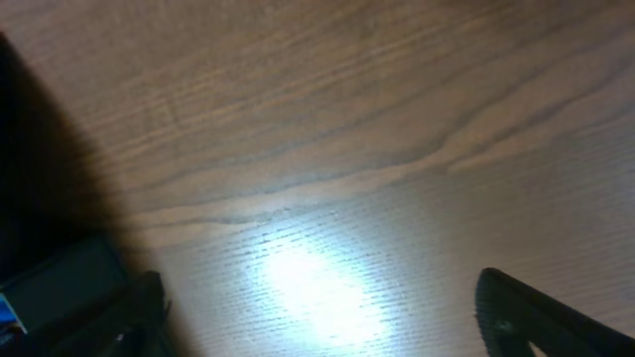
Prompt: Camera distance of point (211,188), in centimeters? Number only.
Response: 23.9

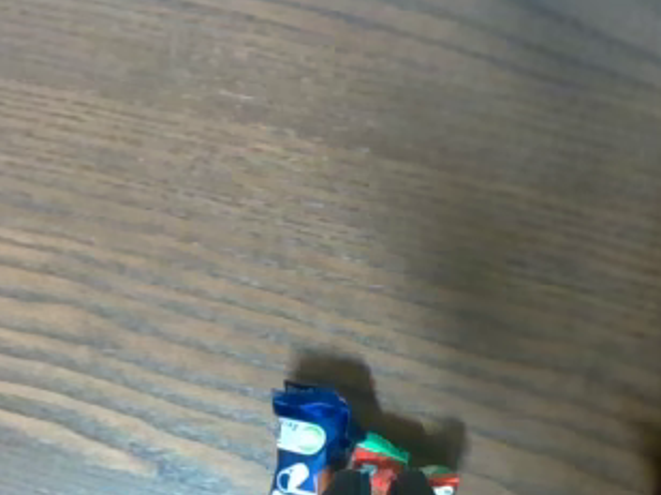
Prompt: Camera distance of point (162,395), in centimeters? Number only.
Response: 26.8

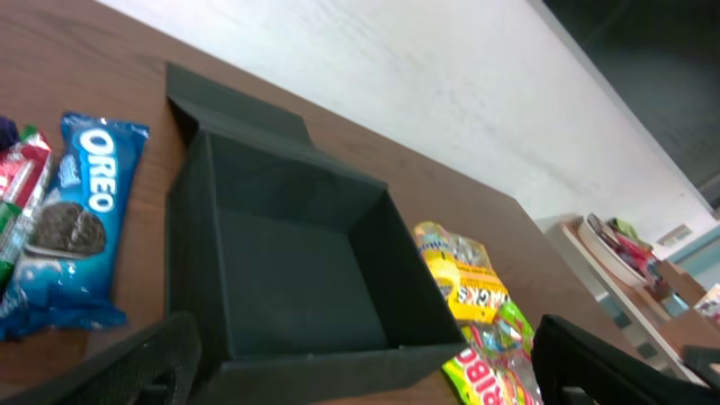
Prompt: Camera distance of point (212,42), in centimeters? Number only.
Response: 54.5

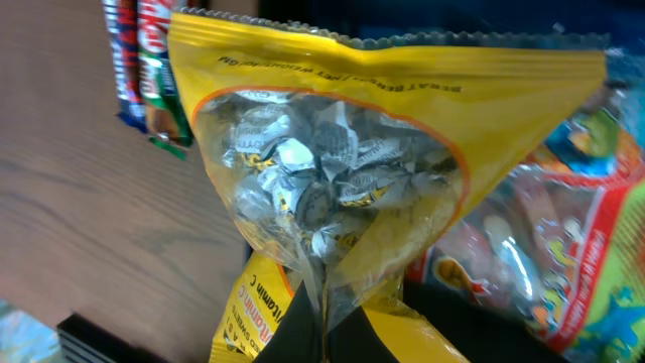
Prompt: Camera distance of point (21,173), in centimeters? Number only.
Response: 34.9

